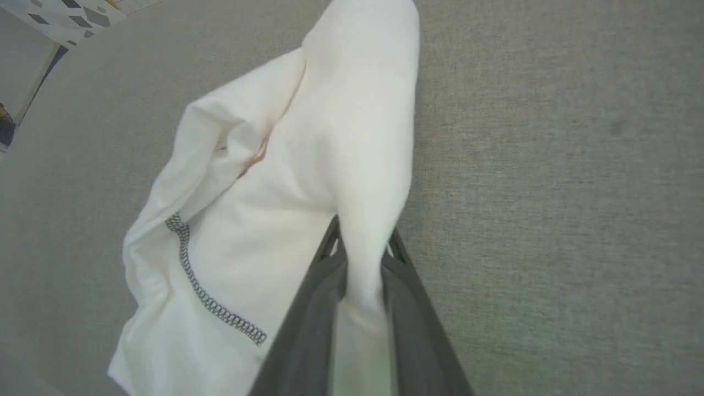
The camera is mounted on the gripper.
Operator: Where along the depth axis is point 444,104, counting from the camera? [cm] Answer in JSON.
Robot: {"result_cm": 14.6}
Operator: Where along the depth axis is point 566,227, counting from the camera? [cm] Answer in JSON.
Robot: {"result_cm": 11.0}
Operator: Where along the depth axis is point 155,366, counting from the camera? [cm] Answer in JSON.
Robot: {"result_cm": 13.9}
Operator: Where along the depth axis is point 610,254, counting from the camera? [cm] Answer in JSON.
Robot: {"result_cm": 10.1}
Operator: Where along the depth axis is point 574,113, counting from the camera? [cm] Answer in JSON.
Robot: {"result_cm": 12.1}
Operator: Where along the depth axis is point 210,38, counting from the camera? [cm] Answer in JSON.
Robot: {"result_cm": 24.9}
